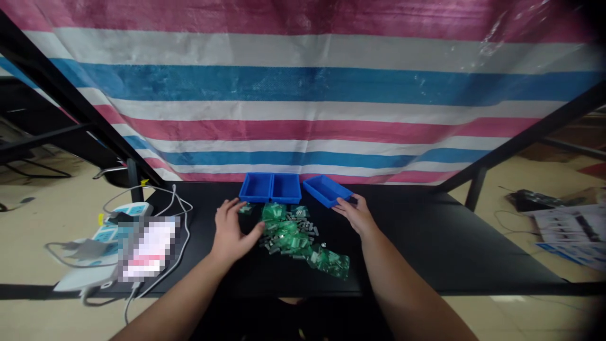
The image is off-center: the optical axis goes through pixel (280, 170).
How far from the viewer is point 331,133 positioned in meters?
0.420

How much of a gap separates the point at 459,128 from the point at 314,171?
1.381ft

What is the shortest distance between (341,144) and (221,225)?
42.6cm

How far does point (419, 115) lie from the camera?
0.370 meters

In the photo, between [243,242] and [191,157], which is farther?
[191,157]

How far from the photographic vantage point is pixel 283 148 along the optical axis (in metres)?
0.451

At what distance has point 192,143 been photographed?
0.423 metres

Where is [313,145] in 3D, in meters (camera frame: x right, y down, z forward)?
(0.100, -0.100, 0.453)

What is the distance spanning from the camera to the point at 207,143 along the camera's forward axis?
1.395ft

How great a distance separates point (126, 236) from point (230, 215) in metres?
0.307

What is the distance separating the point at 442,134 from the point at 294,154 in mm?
418

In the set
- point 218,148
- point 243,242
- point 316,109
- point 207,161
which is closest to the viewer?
point 243,242

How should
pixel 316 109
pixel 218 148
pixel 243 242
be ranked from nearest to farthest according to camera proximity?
pixel 243 242 → pixel 316 109 → pixel 218 148

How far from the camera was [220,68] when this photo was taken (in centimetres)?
27.9

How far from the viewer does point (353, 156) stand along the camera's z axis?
0.468m

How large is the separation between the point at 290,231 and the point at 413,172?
604mm

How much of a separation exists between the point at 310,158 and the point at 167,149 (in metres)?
0.441

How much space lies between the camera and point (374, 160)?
0.476 metres

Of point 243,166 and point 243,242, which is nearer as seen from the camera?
point 243,242

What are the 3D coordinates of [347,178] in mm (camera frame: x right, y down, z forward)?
(277, 46, 613)

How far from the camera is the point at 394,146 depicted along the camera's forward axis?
440 mm

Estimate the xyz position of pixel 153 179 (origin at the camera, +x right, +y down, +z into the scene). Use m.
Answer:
(-0.460, 0.044, 0.537)

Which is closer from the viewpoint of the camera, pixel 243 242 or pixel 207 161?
pixel 243 242
